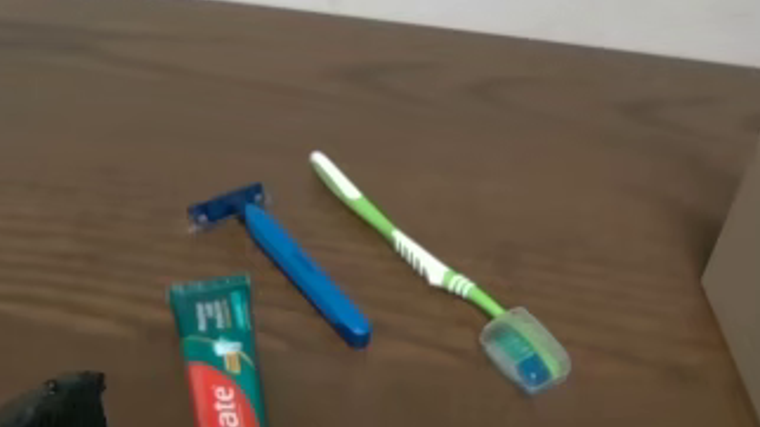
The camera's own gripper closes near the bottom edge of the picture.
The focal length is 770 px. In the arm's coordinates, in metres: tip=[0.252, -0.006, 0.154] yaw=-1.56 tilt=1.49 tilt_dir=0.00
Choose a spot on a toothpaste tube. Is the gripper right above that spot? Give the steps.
Toothpaste tube: at (208, 303)
Spot straight below the gripper: below the image
Error right in the image ≈ -0.079 m
Error up in the image ≈ 0.174 m
Image right, in the arm's axes = (cos(yaw), sin(yaw)) = (cos(-1.56), sin(-1.56)) = (0.011, -1.000)
Image up, in the arm's axes = (-sin(yaw), cos(yaw)) = (1.000, 0.011)
Move = error right × image right + error up × image up = -0.079 × (0.011, -1.000) + 0.174 × (1.000, 0.011) = (0.173, 0.081) m
Goal = tip + move = (0.252, -0.006) + (0.173, 0.081) = (0.425, 0.075) m
Length of the move = √(0.173² + 0.081²) = 0.191 m
Lined up (within 0.02 m)? 0.191 ≥ 0.02, so no
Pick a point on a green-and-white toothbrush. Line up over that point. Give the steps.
Green-and-white toothbrush: at (518, 343)
Spot straight below the gripper: below the image
Error right in the image ≈ 0.051 m
Error up in the image ≈ 0.167 m
Image right, in the arm's axes = (cos(yaw), sin(yaw)) = (cos(-1.56), sin(-1.56)) = (0.011, -1.000)
Image up, in the arm's axes = (-sin(yaw), cos(yaw)) = (1.000, 0.011)
Move = error right × image right + error up × image up = 0.051 × (0.011, -1.000) + 0.167 × (1.000, 0.011) = (0.168, -0.049) m
Goal = tip + move = (0.252, -0.006) + (0.168, -0.049) = (0.420, -0.055) m
Length of the move = √(0.168² + (-0.049)²) = 0.175 m
Lined up before moving (within 0.02 m)? 0.175 ≥ 0.02, so no
